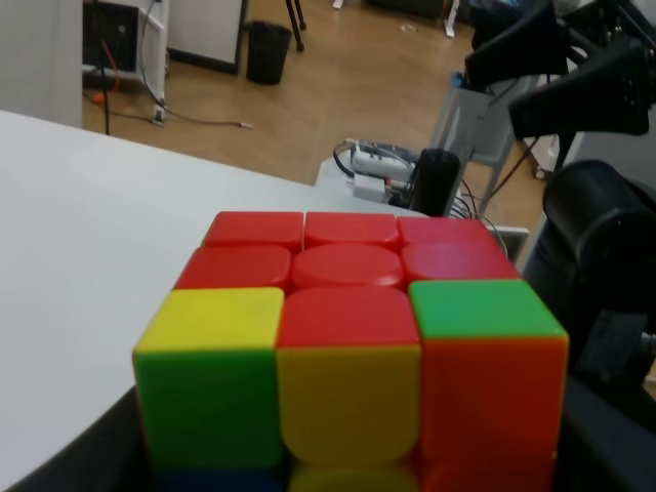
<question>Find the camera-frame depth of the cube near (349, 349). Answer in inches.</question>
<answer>Close to 3.0 inches.</answer>
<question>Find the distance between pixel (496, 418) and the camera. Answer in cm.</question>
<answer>Roughly 8.1 centimeters from the viewpoint.</answer>
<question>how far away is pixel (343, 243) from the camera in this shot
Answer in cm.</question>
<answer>Roughly 11.1 centimeters from the viewpoint.</answer>
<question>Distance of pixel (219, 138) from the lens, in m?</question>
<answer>2.415 meters, roughly.</answer>
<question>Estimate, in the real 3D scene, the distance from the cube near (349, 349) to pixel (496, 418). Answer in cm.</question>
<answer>Estimated: 2.2 centimeters.</answer>
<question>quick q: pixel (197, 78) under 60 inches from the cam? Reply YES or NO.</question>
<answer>NO</answer>
